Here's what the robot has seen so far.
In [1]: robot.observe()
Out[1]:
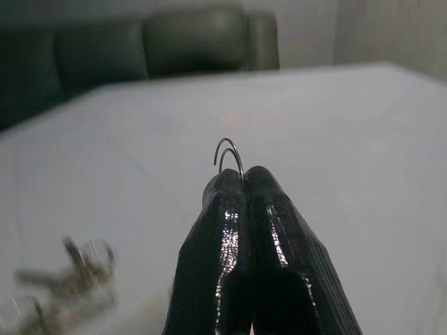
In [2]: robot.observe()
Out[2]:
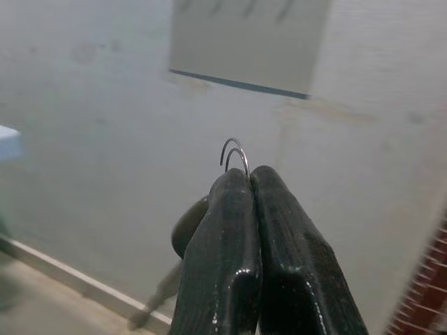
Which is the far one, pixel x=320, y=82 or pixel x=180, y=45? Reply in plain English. My answer is pixel x=180, y=45.
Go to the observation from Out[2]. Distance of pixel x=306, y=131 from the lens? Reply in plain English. Looks like 0.53 m.
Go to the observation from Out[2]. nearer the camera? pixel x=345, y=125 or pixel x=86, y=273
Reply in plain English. Pixel x=345, y=125.
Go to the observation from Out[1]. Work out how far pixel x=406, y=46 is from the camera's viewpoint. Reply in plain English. 1.00 m or so.
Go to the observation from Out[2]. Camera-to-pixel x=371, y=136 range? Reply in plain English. Maybe 0.49 m.
